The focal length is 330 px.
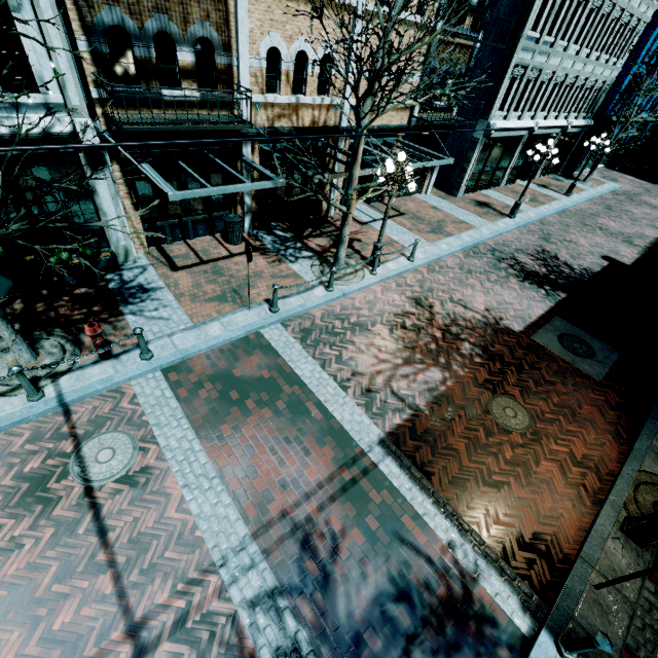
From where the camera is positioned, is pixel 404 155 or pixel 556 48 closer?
pixel 404 155

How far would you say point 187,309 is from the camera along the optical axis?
8758 mm

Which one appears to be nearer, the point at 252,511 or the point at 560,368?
the point at 252,511

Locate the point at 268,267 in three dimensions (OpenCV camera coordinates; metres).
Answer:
(-1.97, -2.00, 10.77)

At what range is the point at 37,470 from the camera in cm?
555

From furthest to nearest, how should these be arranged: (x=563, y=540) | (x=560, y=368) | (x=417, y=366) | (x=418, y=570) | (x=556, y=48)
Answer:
(x=556, y=48)
(x=560, y=368)
(x=417, y=366)
(x=563, y=540)
(x=418, y=570)

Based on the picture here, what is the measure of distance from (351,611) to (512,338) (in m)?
8.33

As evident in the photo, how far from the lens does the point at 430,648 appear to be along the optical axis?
458cm

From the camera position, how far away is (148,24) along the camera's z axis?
294 inches

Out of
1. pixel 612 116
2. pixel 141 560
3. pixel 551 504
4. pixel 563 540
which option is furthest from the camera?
pixel 612 116

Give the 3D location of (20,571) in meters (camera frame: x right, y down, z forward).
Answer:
(-4.31, 3.37, 4.59)

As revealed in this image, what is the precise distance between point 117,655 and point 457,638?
14.8ft

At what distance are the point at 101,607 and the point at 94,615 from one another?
10cm

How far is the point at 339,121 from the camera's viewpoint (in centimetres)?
1205

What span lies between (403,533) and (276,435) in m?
2.87

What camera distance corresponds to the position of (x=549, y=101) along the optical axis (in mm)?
18984

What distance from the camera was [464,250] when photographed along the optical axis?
46.0ft

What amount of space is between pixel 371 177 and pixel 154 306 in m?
11.4

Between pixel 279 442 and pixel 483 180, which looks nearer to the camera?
pixel 279 442

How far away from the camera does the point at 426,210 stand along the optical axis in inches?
650

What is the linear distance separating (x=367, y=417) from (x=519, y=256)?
11.5m

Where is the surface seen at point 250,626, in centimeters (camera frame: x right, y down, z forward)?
(-107, 406, 449)

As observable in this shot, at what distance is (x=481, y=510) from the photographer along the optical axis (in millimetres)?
6086
